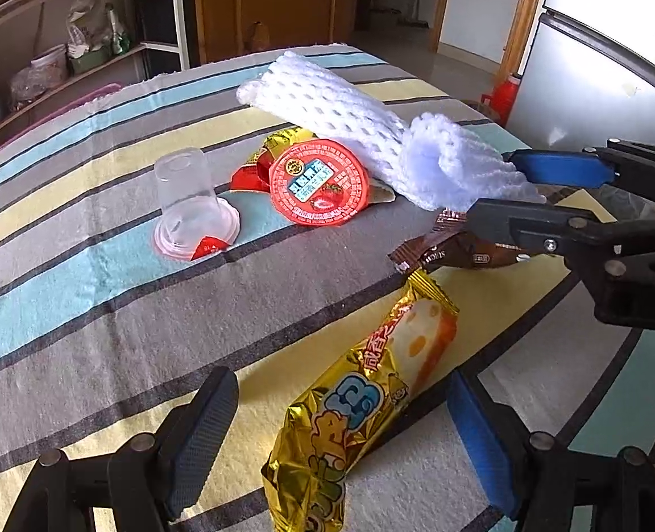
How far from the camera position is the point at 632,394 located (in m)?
0.12

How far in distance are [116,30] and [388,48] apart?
1.85m

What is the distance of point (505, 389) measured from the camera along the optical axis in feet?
0.40

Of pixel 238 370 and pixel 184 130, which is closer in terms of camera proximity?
pixel 238 370

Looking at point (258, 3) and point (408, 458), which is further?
point (258, 3)

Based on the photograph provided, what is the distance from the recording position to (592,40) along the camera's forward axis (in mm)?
439

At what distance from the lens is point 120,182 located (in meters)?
0.20

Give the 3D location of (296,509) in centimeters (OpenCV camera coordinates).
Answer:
(-0.9, 6.2, 7.4)

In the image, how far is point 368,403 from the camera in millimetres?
105

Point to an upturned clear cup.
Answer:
[189,198]

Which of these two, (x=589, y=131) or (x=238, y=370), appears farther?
(x=589, y=131)

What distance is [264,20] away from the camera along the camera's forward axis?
1.02 m

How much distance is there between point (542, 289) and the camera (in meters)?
0.16

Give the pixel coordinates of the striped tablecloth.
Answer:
(35, 278)

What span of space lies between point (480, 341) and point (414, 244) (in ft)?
0.17

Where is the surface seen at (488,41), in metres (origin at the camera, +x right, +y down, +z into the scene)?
(1.074, -1.553, 1.844)

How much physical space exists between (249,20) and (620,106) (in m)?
1.14

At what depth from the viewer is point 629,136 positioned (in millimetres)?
488

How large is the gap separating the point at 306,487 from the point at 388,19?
11.116ft

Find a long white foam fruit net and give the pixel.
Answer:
(331, 107)

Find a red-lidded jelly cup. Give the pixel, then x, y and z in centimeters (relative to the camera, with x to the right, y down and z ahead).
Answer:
[318, 182], at (-0.5, -4.0, 16.2)

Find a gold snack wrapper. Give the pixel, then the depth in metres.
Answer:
(365, 403), 0.105 metres

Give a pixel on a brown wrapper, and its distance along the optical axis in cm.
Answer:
(461, 253), 15.7 cm
